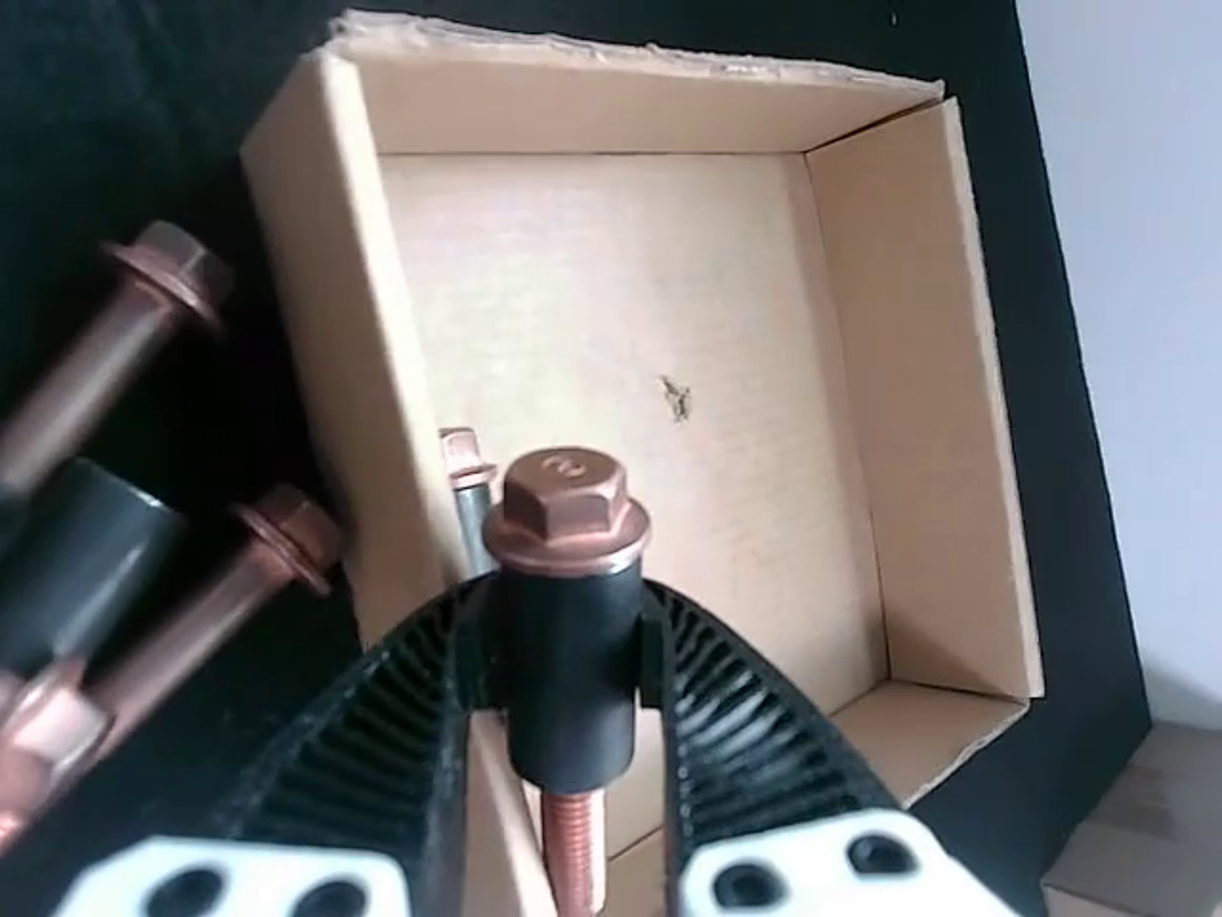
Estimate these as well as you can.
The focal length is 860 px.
* **the black sleeve at pixel column 568, row 669 span across (centimeters):** 2.1
* **distance between the cardboard box at pixel column 631, row 268 and the copper bolt at pixel column 556, row 512 (centimeters):** 13.1
